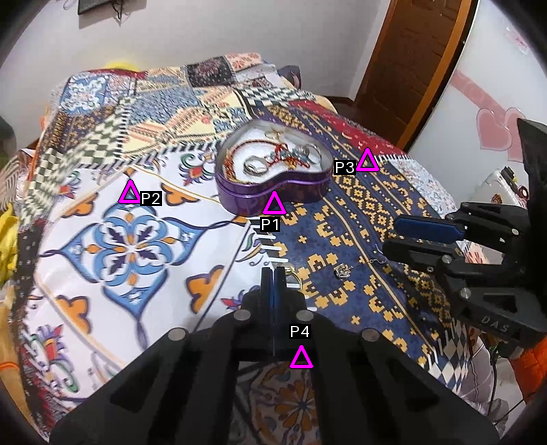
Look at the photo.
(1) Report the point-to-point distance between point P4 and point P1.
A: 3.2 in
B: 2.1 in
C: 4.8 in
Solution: C: 4.8 in
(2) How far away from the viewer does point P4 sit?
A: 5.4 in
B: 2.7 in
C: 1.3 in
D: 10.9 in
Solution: B: 2.7 in
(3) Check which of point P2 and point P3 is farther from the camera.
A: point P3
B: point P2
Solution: A: point P3
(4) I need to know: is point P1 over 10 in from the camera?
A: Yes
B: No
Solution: B: No
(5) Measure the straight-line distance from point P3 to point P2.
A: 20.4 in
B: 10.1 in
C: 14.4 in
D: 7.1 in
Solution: B: 10.1 in
